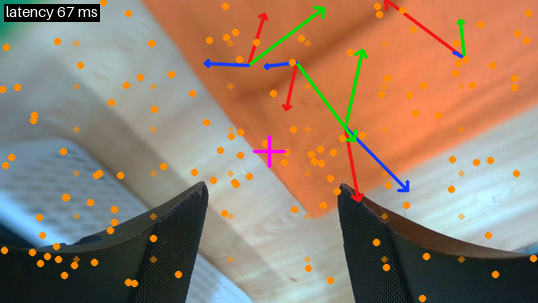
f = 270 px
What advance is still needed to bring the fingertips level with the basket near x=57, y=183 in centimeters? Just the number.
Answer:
2.5
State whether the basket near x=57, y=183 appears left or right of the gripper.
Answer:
left
